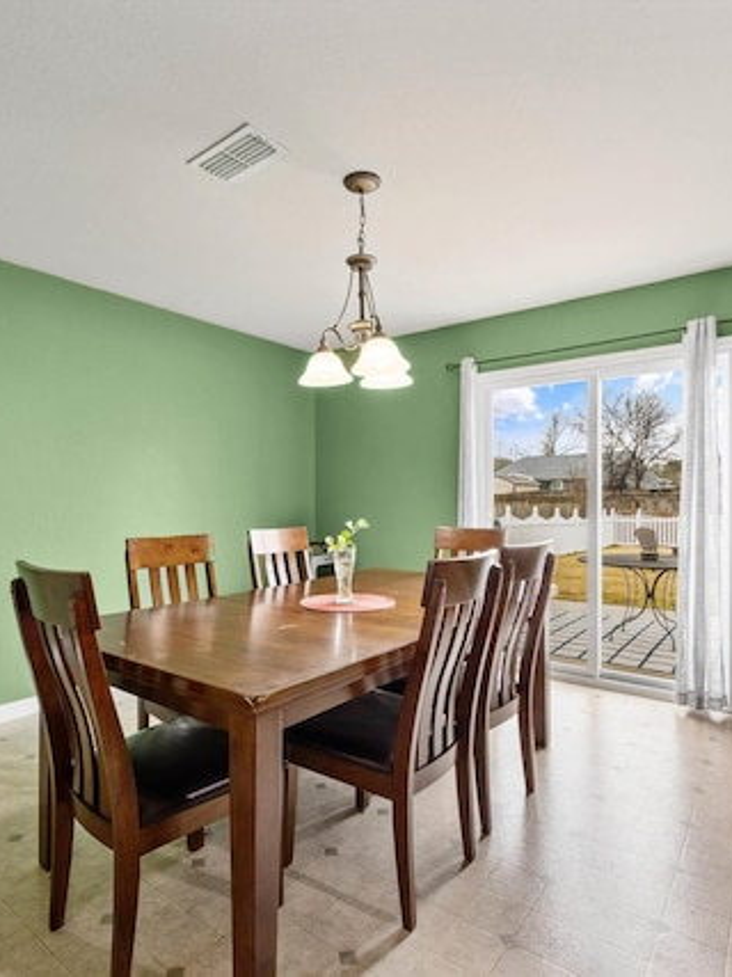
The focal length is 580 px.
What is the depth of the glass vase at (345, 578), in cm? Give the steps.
Endpoints: (344, 547), (344, 604)
True size ~ 22.1 cm
Size in the image = 604 - 547 = 57 px
Distance from the camera = focal length * true size / size in the image = 580 * 22.1 / 57 = 224.9 cm
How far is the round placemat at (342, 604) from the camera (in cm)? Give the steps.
Endpoints: (300, 604), (395, 602)
True size ~ 36.6 cm
Size in the image = sqrt((395 - 300)**2 + (604 - 602)**2) = 95 px
Distance from the camera = focal length * true size / size in the image = 580 * 36.6 / 95 = 223.5 cm
